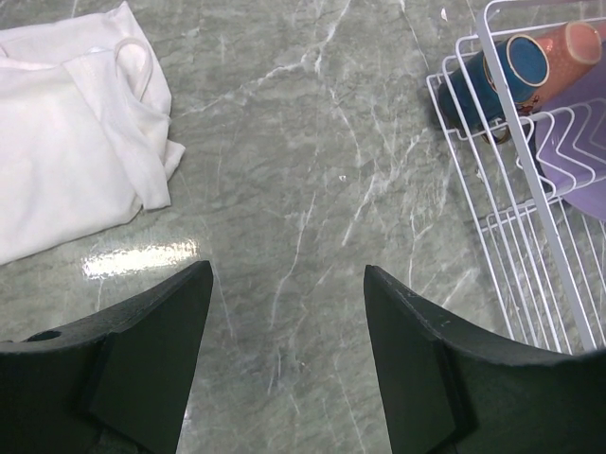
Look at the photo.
**For alignment with the dish rack located at (x=556, y=246), is a rightward move of the end effector required?
Options: No | Yes**
Yes

**Along the viewing direction, how far away is the dish rack located at (x=556, y=246)?
Options: 10 cm | 30 cm | 52 cm | 17 cm**
30 cm

